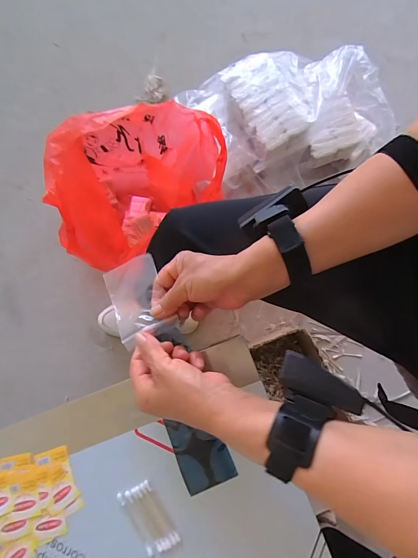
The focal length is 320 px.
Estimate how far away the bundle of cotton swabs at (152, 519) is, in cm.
35.9
